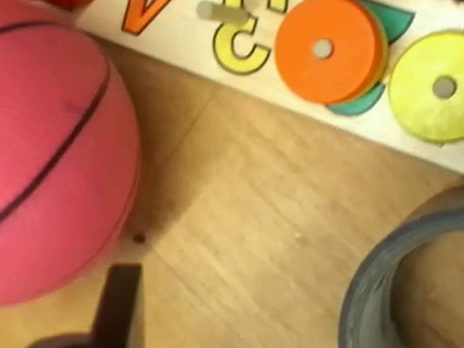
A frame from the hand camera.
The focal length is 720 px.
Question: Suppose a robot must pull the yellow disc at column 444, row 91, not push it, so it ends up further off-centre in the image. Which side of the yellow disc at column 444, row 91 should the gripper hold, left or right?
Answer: right

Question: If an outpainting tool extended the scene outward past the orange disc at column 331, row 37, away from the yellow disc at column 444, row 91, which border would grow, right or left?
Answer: left

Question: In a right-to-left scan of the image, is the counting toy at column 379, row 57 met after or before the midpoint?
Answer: before

